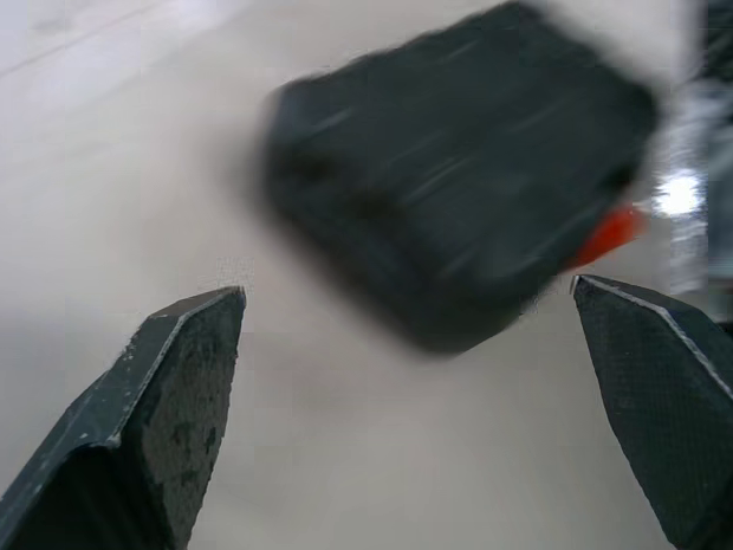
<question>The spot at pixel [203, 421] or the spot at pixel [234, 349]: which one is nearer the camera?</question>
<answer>The spot at pixel [203, 421].</answer>
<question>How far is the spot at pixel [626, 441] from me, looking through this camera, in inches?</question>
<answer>3.1in.</answer>
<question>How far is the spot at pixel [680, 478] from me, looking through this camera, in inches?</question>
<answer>2.6in.</answer>
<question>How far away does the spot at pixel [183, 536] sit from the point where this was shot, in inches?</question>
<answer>2.7in.</answer>
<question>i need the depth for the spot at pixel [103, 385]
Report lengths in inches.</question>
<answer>2.4in.</answer>
